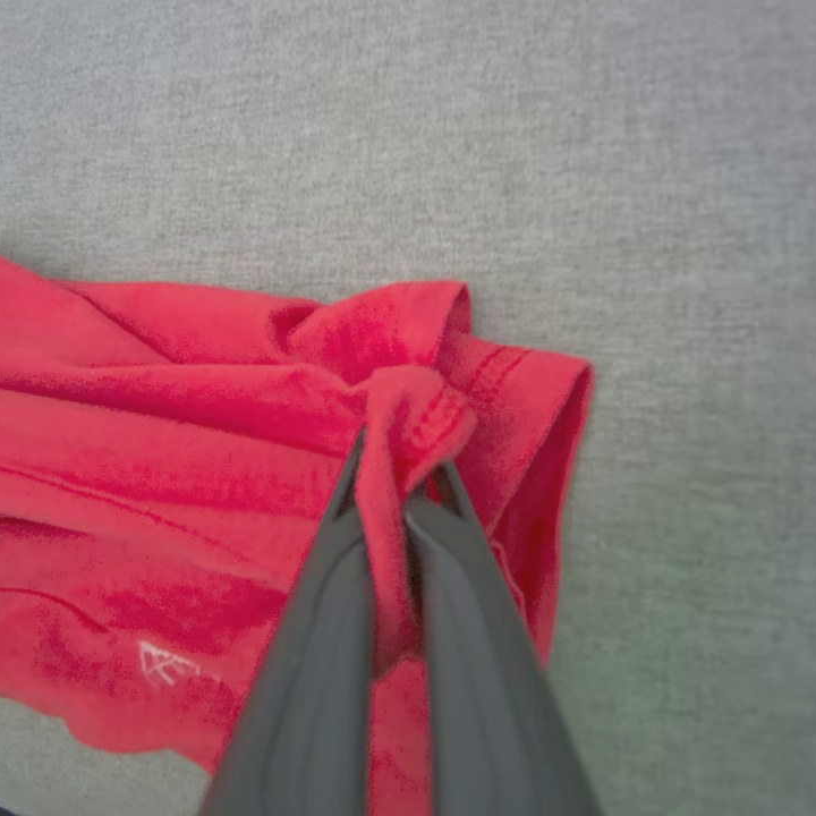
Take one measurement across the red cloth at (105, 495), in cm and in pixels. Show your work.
Physical size ≈ 12.5 cm
Edges: (76, 736), (131, 283)
Size in pixels = √((131 − 76)² + (736 − 283)²) = 456 px
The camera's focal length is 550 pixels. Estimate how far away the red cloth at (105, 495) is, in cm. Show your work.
Depth = focal length × physical size / size in pixels = 550 × 12.5 / 456 = 15.1 cm
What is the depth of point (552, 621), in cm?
12.1
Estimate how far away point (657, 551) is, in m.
0.12
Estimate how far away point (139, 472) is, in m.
0.13
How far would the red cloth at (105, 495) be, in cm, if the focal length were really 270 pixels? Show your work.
Depth = focal length × physical size / size in pixels = 270 × 12.5 / 456 = 7.4 cm
